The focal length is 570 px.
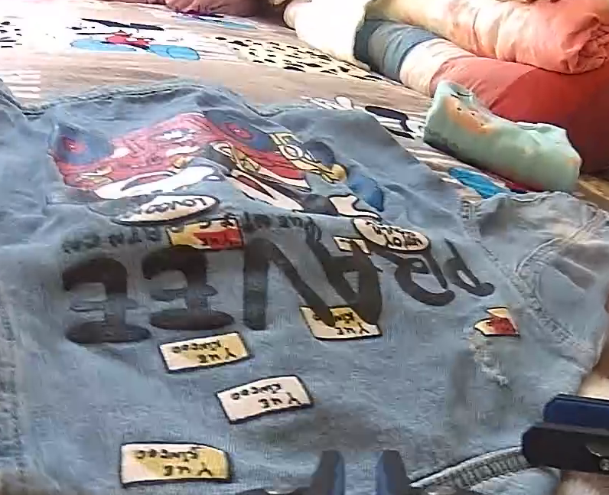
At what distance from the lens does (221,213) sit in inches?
10.05

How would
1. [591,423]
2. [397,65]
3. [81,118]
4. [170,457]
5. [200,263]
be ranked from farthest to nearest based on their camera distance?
1. [397,65]
2. [81,118]
3. [200,263]
4. [591,423]
5. [170,457]

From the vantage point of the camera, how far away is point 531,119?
775 mm

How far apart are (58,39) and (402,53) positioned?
0.59 meters

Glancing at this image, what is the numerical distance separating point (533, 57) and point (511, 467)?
0.76m

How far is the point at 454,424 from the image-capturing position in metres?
0.21

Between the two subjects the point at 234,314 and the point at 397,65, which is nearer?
the point at 234,314

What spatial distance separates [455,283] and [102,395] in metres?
0.20

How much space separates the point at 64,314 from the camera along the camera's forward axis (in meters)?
0.20

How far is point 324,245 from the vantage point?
10.60 inches

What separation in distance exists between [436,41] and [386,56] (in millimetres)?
105

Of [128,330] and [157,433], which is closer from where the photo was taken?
[157,433]

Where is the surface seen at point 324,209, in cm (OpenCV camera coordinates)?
(1.2, -2.4, 35.5)

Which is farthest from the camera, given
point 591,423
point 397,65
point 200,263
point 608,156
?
point 397,65

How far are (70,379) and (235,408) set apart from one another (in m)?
0.06

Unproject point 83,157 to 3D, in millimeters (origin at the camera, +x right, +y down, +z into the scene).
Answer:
(-136, -58, 330)

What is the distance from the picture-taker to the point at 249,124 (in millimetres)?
435

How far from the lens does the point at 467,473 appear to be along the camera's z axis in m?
0.19

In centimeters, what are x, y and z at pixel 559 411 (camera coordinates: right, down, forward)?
(10.3, 6.4, 20.6)

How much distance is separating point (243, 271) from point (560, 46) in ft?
2.36

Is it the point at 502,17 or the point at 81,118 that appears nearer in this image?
the point at 81,118

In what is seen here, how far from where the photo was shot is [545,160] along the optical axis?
0.59m

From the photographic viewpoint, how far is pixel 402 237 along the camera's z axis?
303 millimetres
